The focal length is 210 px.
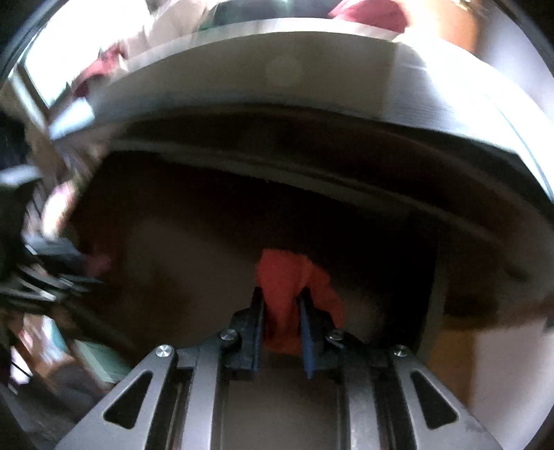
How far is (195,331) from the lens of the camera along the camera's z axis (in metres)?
0.142

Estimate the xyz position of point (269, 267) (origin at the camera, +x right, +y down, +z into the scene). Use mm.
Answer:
(-5, 15, 115)

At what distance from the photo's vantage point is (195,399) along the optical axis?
0.045 meters

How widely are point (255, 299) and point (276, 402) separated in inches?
3.27

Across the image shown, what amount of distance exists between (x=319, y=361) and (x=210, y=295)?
10.7 cm

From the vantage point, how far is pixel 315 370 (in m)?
0.063

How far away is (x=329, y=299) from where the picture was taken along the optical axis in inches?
4.58

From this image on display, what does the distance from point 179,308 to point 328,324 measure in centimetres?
11.9

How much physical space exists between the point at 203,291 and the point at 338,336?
111 millimetres

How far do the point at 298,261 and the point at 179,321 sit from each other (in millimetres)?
108

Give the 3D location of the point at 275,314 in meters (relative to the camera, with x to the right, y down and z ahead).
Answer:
(-0.002, 0.038, 0.102)

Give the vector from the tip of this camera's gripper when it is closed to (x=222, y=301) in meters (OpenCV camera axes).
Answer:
(-0.043, 0.010, 0.019)

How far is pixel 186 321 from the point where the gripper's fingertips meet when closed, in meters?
0.079

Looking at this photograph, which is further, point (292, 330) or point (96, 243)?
point (96, 243)

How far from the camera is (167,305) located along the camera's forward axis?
0.493 ft

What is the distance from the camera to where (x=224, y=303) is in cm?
14.7

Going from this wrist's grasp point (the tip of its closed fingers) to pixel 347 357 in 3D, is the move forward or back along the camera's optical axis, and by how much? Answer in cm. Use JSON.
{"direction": "back", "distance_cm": 6.5}

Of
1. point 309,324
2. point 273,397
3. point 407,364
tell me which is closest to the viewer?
point 407,364

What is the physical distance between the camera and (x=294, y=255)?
115 mm

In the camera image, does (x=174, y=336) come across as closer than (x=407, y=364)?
No

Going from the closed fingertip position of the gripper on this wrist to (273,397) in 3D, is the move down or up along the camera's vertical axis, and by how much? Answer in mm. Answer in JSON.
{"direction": "down", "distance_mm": 74}

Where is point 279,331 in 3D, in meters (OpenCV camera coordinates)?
(0.000, 0.047, 0.099)

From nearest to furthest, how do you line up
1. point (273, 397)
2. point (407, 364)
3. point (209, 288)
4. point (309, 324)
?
point (407, 364), point (309, 324), point (273, 397), point (209, 288)

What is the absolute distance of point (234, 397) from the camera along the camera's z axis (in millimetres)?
120

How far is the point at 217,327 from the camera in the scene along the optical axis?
141 millimetres

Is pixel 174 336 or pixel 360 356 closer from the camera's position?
pixel 360 356
